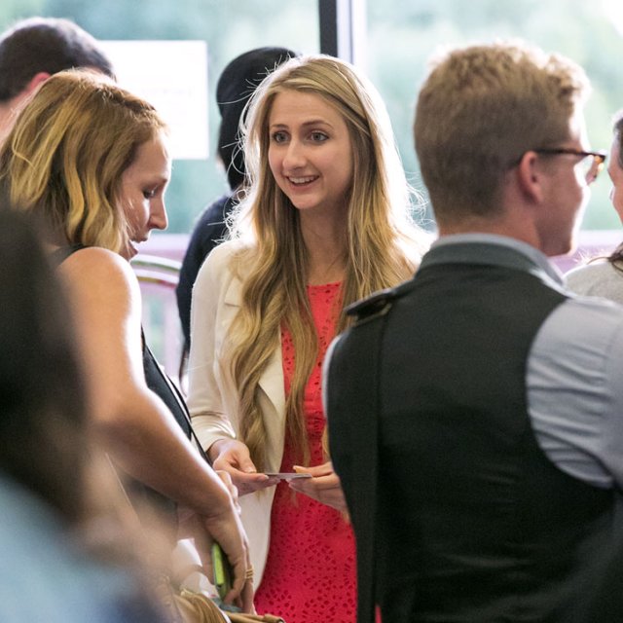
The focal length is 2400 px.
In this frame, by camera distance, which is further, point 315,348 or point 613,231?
point 613,231

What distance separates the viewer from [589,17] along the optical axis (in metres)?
10.00

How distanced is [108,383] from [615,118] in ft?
6.67

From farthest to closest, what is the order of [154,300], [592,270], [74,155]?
[154,300]
[592,270]
[74,155]

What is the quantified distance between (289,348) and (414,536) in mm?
2223

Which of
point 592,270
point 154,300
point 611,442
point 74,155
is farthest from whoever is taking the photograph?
point 154,300

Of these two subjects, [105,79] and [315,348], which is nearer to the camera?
[105,79]

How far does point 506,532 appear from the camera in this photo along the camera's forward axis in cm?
275

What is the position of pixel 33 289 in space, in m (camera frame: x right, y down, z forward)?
(-0.20, -0.02, 1.72)

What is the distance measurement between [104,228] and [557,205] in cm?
96

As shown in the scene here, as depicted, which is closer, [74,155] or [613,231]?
[74,155]

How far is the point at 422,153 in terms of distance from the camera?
307 cm

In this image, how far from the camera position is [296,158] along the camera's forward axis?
510 centimetres

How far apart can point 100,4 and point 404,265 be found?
5193 mm

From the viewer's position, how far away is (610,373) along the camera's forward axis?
8.75ft

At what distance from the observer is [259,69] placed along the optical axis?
6.68 meters

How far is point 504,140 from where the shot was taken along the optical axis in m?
2.93

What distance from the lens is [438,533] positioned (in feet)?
9.42

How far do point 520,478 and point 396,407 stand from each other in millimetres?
229

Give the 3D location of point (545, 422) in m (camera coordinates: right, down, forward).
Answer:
(0.26, 0.13, 2.69)

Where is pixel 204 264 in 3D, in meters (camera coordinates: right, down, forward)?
(-0.24, -0.11, 5.47)

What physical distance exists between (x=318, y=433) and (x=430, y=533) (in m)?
2.12

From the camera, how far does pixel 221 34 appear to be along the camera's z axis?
33.4 ft
